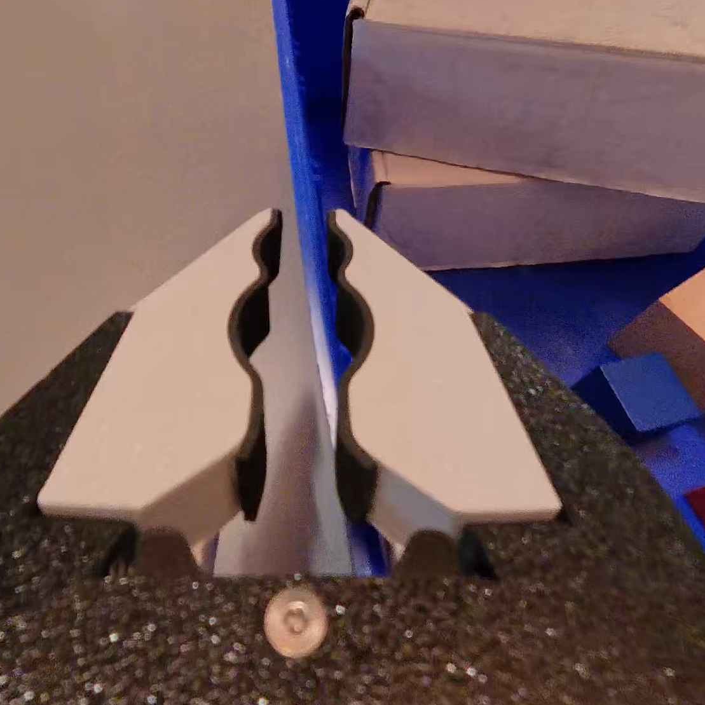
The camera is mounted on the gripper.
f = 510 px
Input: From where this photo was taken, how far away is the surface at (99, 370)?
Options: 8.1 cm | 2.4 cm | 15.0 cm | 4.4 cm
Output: 8.1 cm
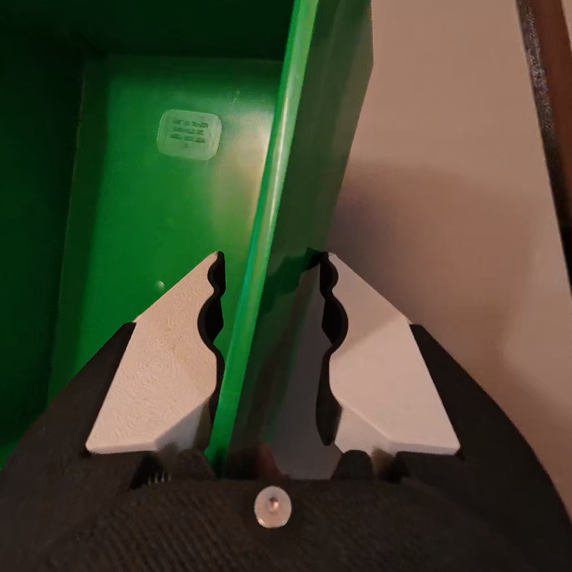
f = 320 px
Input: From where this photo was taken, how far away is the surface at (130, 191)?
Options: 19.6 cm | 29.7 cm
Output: 19.6 cm
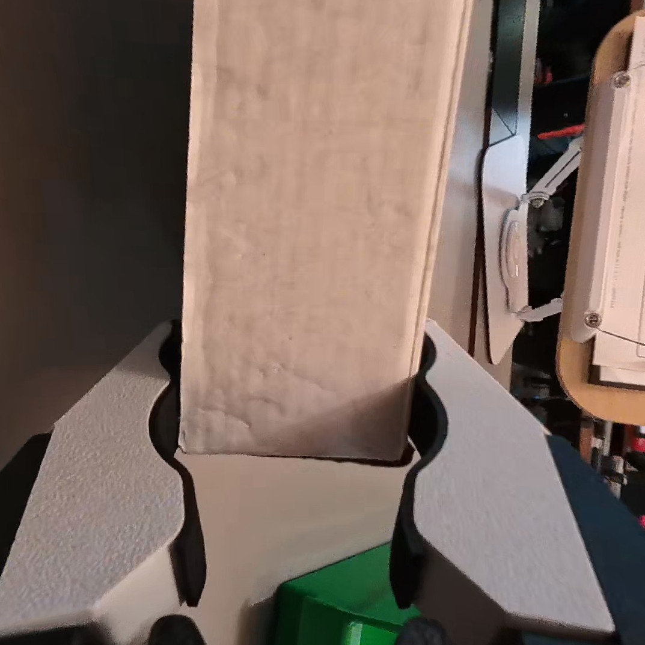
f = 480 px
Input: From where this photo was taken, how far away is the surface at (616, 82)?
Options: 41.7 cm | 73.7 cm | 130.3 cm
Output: 41.7 cm
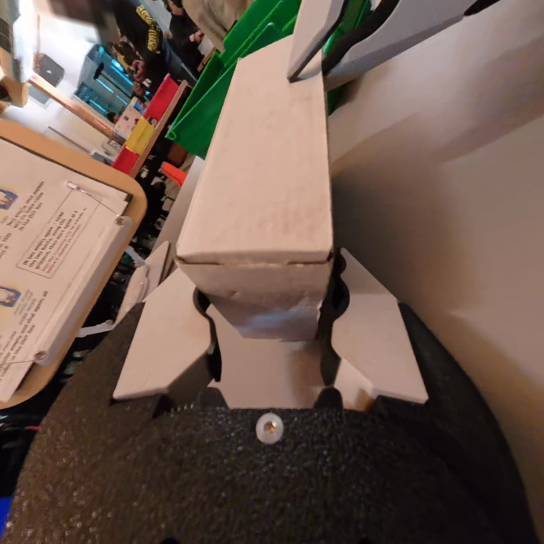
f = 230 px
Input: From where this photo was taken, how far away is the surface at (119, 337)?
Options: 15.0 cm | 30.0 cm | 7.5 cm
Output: 7.5 cm
